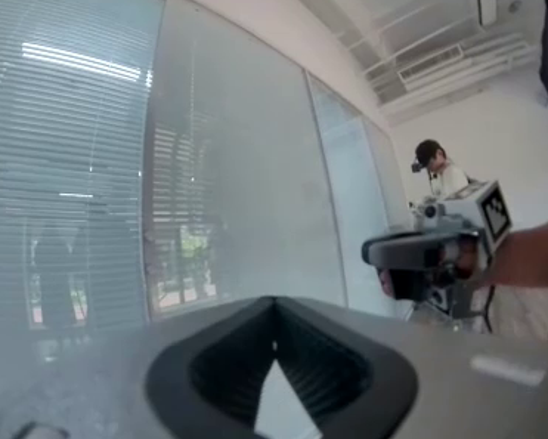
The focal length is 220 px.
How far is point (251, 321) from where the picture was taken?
9.0cm

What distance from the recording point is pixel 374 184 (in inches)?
74.50

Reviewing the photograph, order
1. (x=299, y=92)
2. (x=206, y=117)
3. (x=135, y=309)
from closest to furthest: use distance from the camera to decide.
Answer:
(x=135, y=309), (x=206, y=117), (x=299, y=92)

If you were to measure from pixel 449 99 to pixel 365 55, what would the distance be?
135.2 cm

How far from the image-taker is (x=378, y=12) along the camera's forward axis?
5.616 feet

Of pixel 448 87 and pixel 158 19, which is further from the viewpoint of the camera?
pixel 448 87

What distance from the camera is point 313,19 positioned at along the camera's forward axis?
5.853ft

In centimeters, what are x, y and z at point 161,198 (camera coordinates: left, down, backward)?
(33.3, -5.6, -61.5)

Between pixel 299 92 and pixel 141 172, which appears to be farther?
pixel 299 92

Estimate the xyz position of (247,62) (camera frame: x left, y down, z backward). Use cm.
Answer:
(12.9, -79.8, -96.7)

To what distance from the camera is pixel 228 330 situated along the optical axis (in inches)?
3.11

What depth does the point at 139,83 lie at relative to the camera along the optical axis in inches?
23.09

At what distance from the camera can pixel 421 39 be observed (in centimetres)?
197.8

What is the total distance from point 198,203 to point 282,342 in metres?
0.66

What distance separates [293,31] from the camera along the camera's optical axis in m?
1.39

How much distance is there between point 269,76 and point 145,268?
43.86 inches

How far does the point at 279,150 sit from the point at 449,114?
9.682ft

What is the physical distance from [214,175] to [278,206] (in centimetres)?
32.6

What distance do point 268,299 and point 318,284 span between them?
3.448 feet

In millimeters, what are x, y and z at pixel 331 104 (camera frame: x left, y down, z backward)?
(-462, -887, -1575)

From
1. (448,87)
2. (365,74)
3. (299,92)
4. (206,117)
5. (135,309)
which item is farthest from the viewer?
(365,74)

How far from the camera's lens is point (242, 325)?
0.278 ft

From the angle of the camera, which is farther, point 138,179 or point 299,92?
point 299,92
